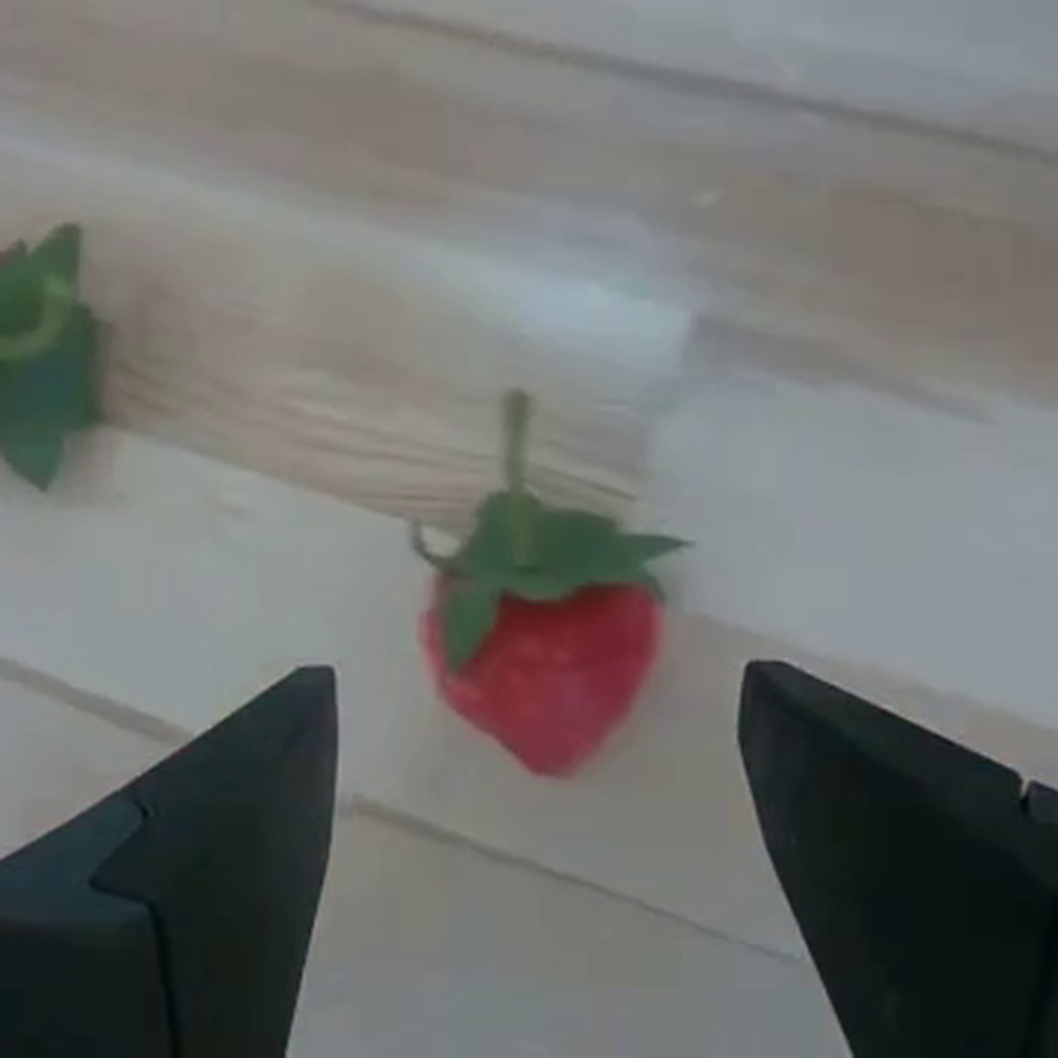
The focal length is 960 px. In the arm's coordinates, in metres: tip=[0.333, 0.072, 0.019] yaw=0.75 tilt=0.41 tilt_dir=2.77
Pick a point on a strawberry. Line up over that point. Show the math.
Strawberry: pixel (542, 621)
Spot straight below the gripper: (561, 668)
Error right in the picture ≈ -0.002 m
Error up in the picture ≈ 0.006 m
Picture right, in the arm's axes = (cos(yaw), sin(yaw)) = (cos(0.75), sin(0.75)) = (0.732, 0.682)
Picture up, in the arm's axes = (-sin(yaw), cos(yaw)) = (-0.682, 0.732)
Move = error right × picture right + error up × picture up = -0.002 × (0.732, 0.682) + 0.006 × (-0.682, 0.732) = (-0.006, 0.003) m
Target = tip + move = (0.333, 0.072) + (-0.006, 0.003) = (0.327, 0.075) m
Distance to move = √((-0.006)² + 0.003²) = 0.007 m
Lined up already (within 0.02 m)? 0.007 < 0.02, so yes
